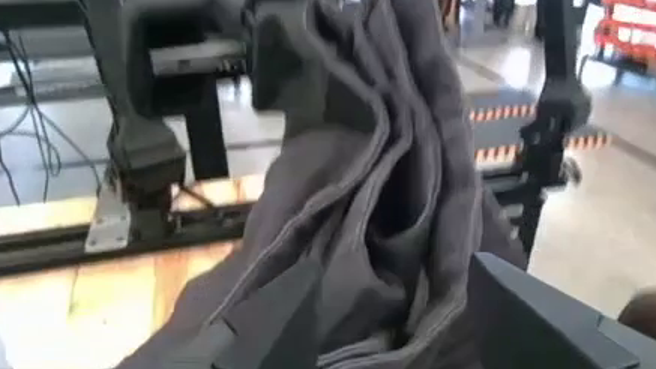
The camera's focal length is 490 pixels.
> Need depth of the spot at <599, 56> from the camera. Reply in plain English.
The spot at <599, 56> appears at a camera distance of 3.76 m.
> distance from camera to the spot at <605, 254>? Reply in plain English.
From the look of it, the spot at <605, 254> is 1.81 m from the camera.
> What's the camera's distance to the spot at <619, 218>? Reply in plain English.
The spot at <619, 218> has a depth from the camera of 2.04 m.
